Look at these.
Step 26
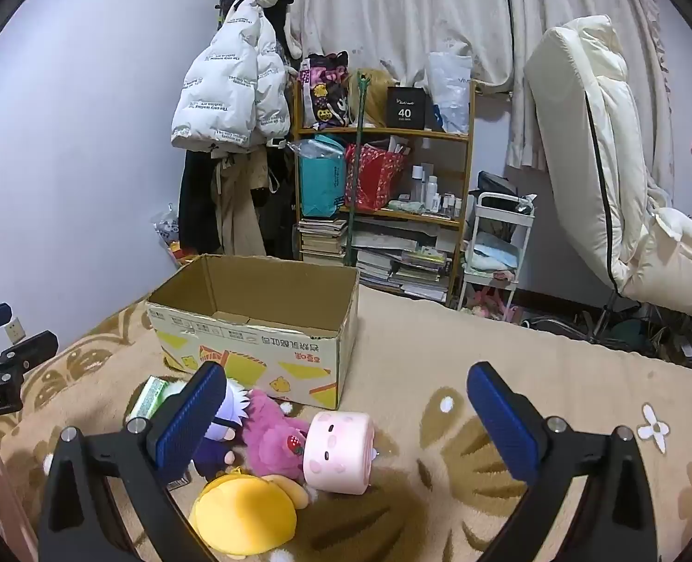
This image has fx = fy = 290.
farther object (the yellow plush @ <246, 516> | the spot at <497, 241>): spot at <497, 241>
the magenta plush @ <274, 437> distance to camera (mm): 228
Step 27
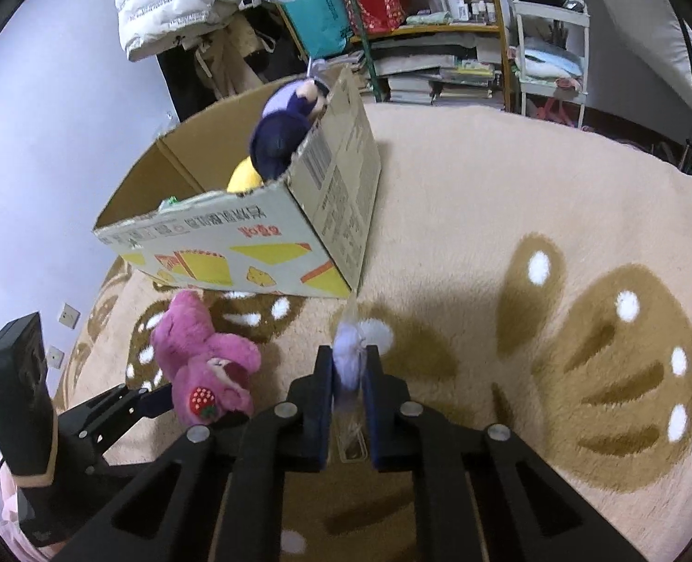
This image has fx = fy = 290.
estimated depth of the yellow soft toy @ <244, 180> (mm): 170
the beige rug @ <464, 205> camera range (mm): 211
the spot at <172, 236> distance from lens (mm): 155
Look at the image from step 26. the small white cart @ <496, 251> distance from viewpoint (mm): 905
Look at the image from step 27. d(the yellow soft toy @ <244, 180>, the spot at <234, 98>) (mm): 110
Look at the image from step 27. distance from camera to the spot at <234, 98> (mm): 206
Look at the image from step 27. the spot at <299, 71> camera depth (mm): 890
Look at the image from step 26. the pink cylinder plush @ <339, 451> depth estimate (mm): 205
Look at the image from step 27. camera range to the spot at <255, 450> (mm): 61
